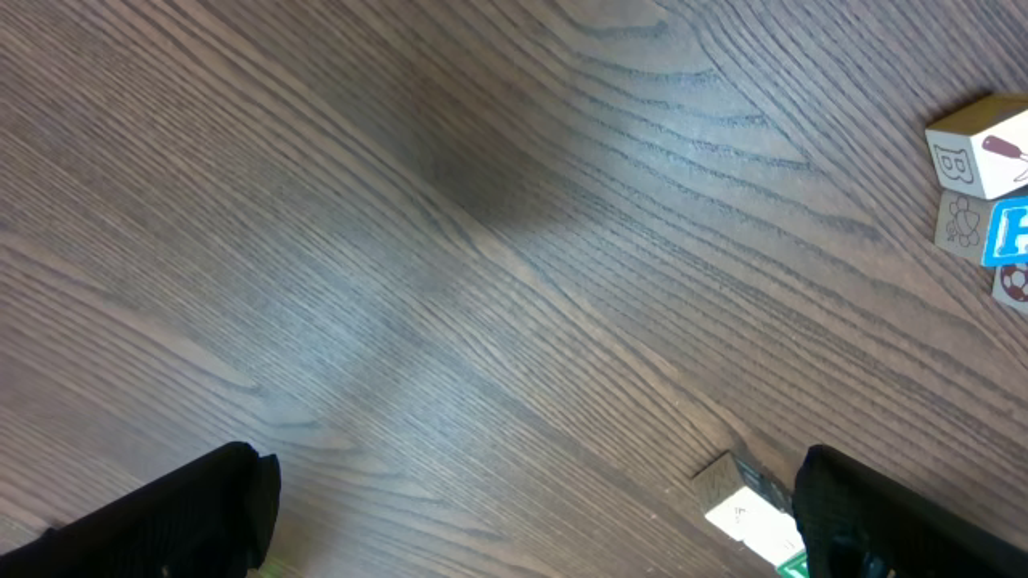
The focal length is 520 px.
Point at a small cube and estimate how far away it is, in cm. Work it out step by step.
Pixel: (980, 137)
Edges: (976, 103), (976, 196)
Apparent size = 196 − 103 = 93 px
Physical size ≈ 4.0 cm
Distance from the camera = focal length × physical size ÷ apparent size = 520 × 4.0 ÷ 93 = 22.4 cm
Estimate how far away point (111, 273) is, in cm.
28.1
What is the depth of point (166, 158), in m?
0.26
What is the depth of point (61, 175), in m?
0.26
